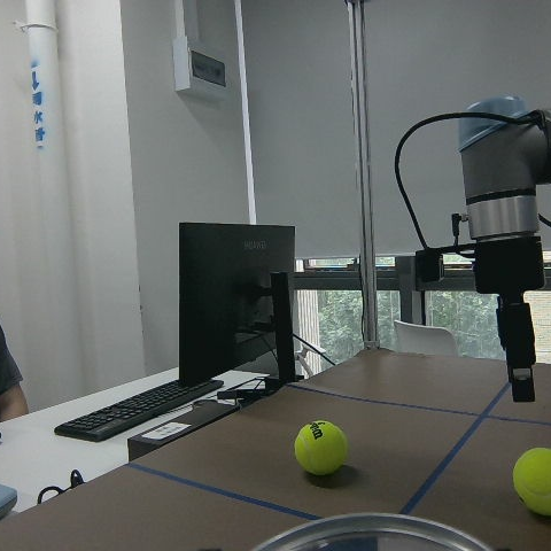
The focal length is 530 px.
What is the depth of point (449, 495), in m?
0.621
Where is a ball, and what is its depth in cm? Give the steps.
Location: (546, 479)
Edges: (547, 448), (547, 515)
Size in pixels = 515 − 448 = 67 px
Physical size ≈ 6.7 cm
Distance from the camera = focal length × physical size ÷ size in pixels = 530 × 6.7 ÷ 67 = 53.0 cm
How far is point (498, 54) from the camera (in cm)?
226.8
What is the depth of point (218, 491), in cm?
65.7
